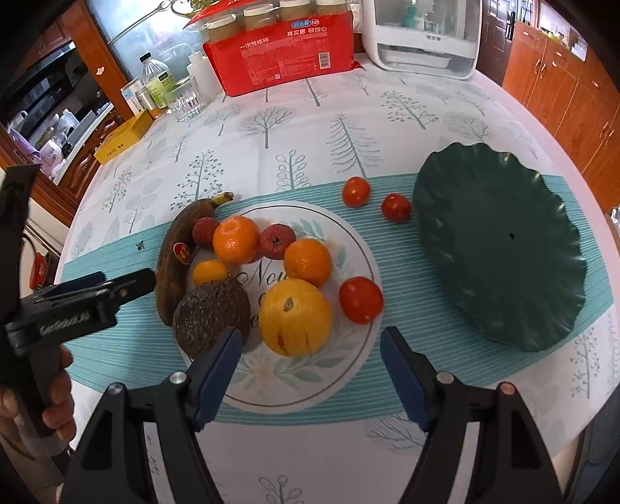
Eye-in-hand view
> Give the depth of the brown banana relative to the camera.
roughly 8.2 in
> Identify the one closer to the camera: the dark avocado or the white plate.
the dark avocado
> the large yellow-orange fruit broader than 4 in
nope
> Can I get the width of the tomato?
roughly 1.4 in
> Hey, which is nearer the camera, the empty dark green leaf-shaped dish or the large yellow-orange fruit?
the large yellow-orange fruit
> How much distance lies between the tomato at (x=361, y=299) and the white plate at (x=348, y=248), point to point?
roughly 2.4 in
